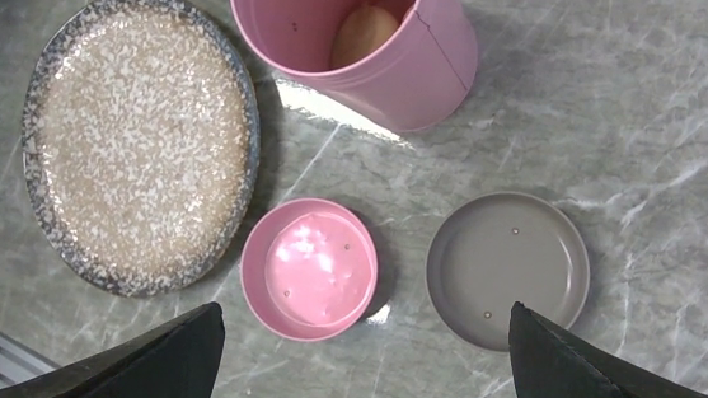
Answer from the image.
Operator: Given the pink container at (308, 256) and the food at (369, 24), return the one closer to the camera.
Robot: the food
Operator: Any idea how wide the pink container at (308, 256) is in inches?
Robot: about 4.3 inches
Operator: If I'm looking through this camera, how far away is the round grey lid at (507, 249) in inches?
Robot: about 14.6 inches
